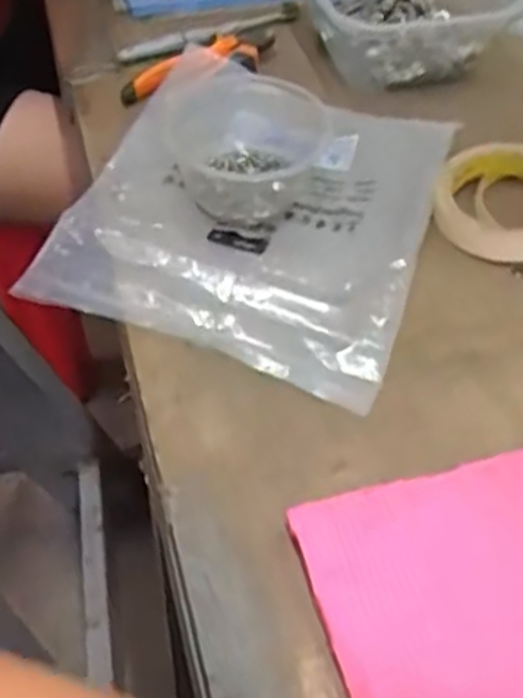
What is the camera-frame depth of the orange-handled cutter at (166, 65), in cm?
69.5
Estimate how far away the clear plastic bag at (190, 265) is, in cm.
57.3
